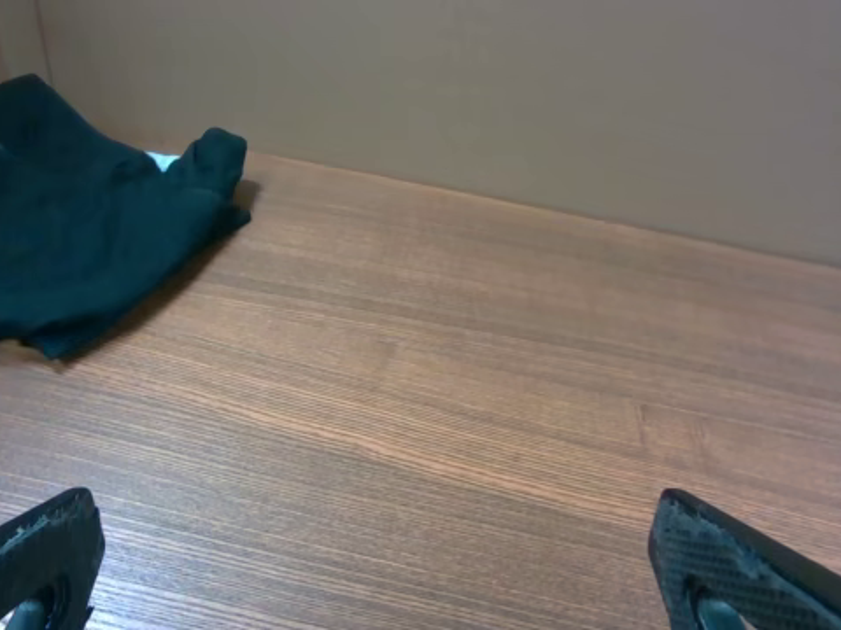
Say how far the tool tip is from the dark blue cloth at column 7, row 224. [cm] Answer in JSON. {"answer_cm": 44.1}
